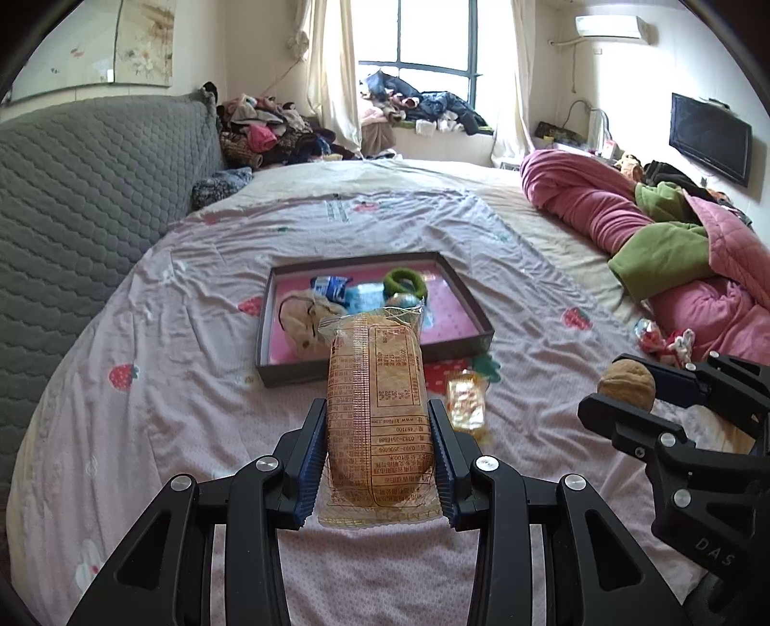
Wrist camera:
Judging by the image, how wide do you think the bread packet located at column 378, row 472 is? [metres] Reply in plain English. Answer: 0.04 m
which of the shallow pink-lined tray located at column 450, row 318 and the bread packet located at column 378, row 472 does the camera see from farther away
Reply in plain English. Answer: The farther one is the shallow pink-lined tray.
